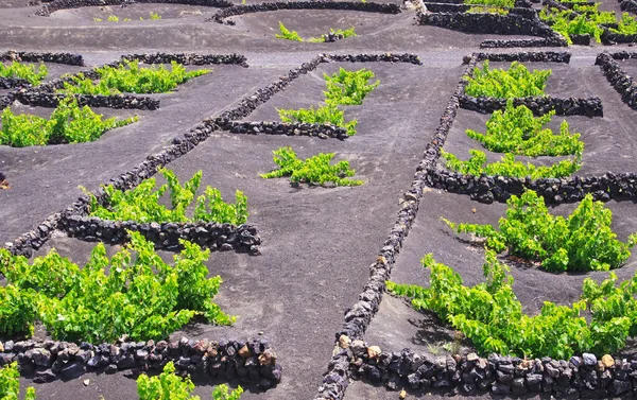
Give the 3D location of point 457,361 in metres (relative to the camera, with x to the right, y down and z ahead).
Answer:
(1.67, 1.94, 8.70)

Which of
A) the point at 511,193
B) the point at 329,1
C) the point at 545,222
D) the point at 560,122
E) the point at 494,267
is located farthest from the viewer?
the point at 329,1

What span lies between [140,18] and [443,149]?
3176 cm

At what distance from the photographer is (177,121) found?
20.8m

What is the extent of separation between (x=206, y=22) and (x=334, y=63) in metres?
10.9

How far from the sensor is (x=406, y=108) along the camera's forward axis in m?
22.8

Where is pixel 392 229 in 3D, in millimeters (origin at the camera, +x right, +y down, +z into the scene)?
(1284, 517, 12586)

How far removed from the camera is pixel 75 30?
117ft

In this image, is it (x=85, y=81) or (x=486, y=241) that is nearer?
(x=486, y=241)

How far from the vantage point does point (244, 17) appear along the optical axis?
4316 centimetres

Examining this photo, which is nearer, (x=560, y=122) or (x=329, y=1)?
(x=560, y=122)

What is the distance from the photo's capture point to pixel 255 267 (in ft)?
40.1

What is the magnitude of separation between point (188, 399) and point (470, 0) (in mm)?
48015

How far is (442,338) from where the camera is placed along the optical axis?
9.93 meters

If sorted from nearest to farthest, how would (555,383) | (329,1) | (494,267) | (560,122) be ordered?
(555,383)
(494,267)
(560,122)
(329,1)

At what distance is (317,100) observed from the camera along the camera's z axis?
24938 mm

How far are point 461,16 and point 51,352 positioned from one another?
116ft

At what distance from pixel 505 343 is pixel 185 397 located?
4170mm

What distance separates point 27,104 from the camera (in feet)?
77.5

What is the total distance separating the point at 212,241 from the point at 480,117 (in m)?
12.7

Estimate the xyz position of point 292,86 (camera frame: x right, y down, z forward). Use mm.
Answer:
(-934, -4080, 25984)

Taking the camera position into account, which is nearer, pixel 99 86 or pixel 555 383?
pixel 555 383

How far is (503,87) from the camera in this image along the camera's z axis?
24719mm
